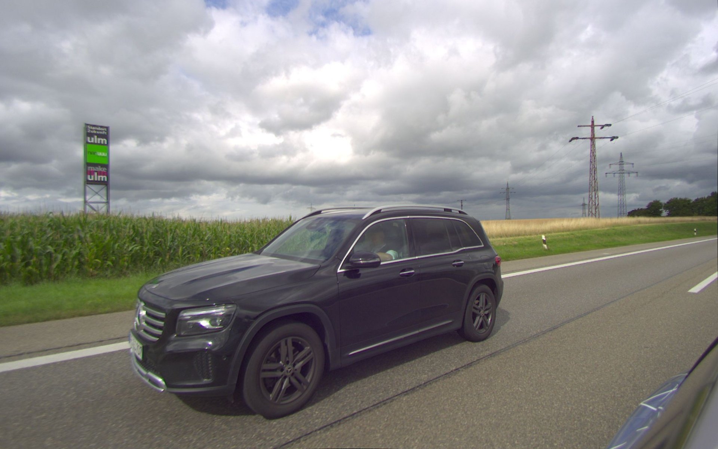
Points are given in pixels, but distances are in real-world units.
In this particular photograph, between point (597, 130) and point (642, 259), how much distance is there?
4596cm

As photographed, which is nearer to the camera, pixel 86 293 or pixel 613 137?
pixel 86 293

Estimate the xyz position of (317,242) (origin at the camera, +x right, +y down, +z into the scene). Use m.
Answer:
(-0.48, 0.28, 4.90)

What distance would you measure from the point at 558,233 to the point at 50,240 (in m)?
30.5

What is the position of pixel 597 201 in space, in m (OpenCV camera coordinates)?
(34.66, -2.64, 52.86)

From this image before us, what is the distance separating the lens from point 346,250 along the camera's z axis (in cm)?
534

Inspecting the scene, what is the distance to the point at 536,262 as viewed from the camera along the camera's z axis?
13697 mm

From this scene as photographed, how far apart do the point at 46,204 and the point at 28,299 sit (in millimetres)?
4858

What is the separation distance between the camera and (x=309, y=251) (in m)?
4.79

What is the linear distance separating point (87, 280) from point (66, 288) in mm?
1308

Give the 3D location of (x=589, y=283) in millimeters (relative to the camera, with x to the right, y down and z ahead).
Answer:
(5741, 1474, 9049)

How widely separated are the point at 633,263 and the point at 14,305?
17299 mm

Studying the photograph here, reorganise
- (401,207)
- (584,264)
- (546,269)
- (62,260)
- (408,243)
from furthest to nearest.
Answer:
(584,264) → (546,269) → (62,260) → (401,207) → (408,243)

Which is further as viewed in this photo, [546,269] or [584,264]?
[584,264]

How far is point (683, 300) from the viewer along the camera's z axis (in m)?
7.05

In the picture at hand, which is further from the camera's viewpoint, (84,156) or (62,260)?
(84,156)

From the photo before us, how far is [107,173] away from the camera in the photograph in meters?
74.5

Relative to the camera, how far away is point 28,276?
9187mm

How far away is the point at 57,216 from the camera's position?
1237 centimetres

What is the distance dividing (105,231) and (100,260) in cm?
116

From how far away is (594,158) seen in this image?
52.7 metres

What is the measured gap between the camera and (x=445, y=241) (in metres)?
4.40

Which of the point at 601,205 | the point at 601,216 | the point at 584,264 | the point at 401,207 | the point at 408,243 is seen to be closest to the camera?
the point at 408,243
